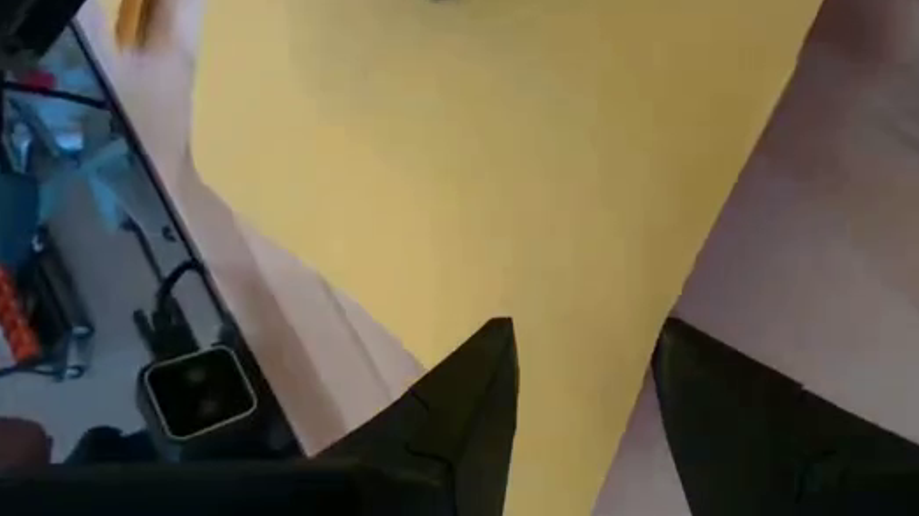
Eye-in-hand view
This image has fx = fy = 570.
the yellow sheet located at [480, 146] from gripper fingertips:
10.3 centimeters
